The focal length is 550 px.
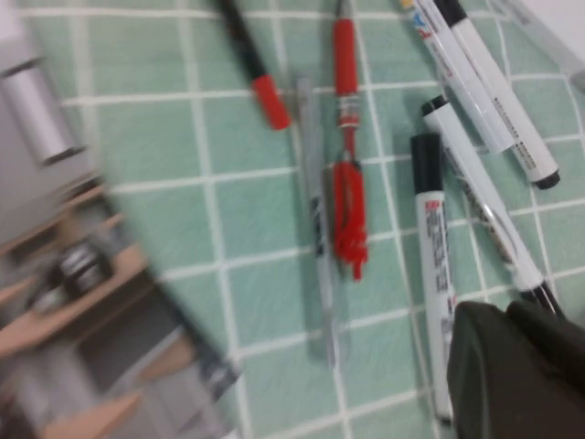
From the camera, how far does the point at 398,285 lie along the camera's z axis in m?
0.30

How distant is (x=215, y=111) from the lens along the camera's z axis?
10.77 inches

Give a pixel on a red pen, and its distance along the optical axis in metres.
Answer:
[347,174], 0.287 metres

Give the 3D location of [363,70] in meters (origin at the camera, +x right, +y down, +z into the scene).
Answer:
(0.038, -0.086, 0.311)

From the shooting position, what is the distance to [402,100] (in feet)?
1.04

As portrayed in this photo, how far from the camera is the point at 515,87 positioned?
350 mm

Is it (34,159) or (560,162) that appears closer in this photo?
(34,159)

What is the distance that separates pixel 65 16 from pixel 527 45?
27.7 centimetres

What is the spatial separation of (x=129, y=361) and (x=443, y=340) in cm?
15.4

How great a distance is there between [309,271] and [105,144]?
11.4 cm

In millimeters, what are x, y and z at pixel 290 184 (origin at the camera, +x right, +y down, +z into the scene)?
(-2, -21, 283)

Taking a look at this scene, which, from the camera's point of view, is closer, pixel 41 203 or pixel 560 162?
pixel 41 203

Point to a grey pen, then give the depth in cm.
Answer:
(319, 220), 28.2 cm

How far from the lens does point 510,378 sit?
0.08 meters

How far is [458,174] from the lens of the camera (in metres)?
0.31

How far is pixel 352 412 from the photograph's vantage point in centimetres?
27.5

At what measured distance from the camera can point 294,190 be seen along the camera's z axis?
283 mm

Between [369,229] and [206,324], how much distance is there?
0.10 meters
